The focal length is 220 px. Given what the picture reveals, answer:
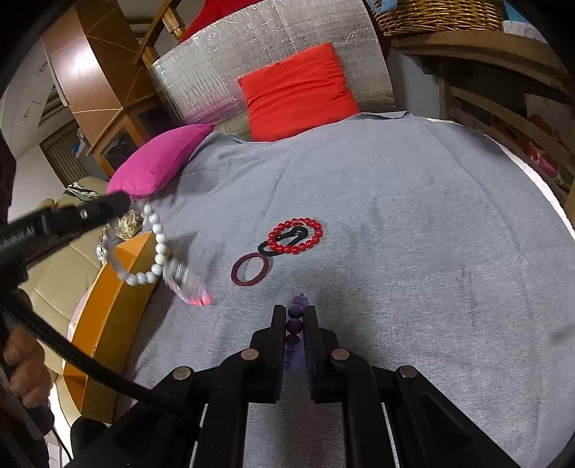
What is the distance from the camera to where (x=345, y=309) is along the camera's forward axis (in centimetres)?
19.9

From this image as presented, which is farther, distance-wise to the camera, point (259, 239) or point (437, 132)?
point (437, 132)

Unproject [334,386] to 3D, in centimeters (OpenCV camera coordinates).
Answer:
(1.5, 4.6, 6.6)

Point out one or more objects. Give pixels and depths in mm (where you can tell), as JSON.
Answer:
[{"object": "grey blanket", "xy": [395, 215], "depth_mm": 248}, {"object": "red beaded bracelet", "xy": [295, 235]}, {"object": "purple beaded bracelet", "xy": [295, 324]}, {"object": "dark maroon ring", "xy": [250, 269]}, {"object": "white beaded bracelet", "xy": [153, 248]}]

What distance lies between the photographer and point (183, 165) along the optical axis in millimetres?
604

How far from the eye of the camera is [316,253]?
10.00 inches

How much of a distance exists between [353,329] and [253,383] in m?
0.135

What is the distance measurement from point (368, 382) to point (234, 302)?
21.1 cm

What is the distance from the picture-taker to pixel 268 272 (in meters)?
0.262

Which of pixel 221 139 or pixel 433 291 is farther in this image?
pixel 221 139

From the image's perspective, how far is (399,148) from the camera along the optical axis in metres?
0.343

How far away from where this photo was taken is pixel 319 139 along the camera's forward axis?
1.635ft

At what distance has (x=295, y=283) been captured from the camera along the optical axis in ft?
0.779

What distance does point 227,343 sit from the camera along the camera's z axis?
8.59 inches

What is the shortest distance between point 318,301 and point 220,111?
3.365ft

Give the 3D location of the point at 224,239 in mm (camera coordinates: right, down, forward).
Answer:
(-109, -24, 347)

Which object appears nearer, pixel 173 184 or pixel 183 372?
pixel 183 372

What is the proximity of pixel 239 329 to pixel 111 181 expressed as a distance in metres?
0.745
